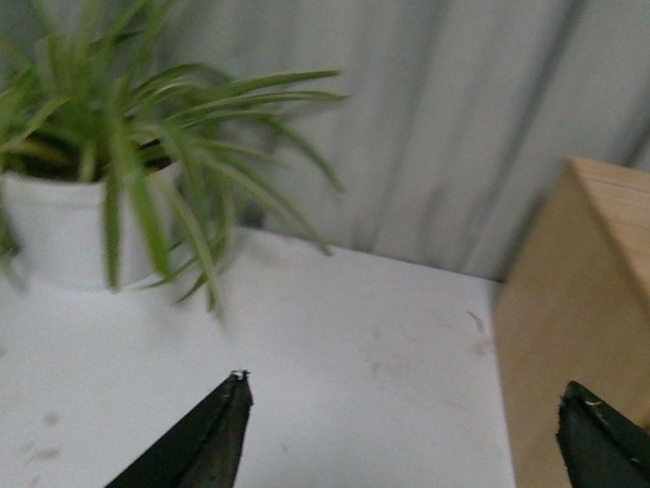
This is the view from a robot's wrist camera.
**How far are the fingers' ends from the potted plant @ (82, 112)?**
Around 43.3 centimeters

